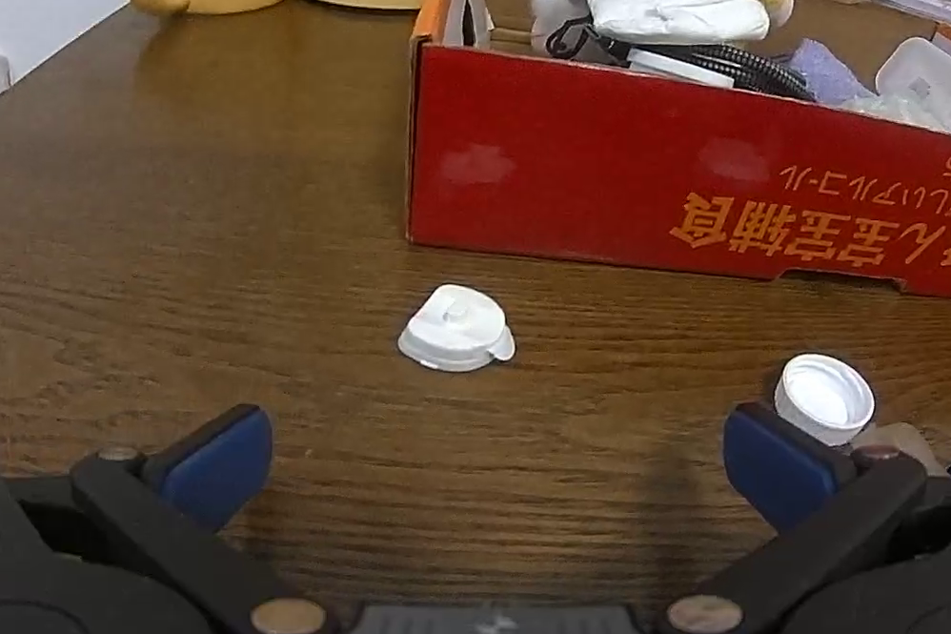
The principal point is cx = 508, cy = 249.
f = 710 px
Where is the white flip-top lid located with respect to the camera? Answer as x, y, z in inches, with axes x right, y down, z forward. -0.4, 1.0, 7.5
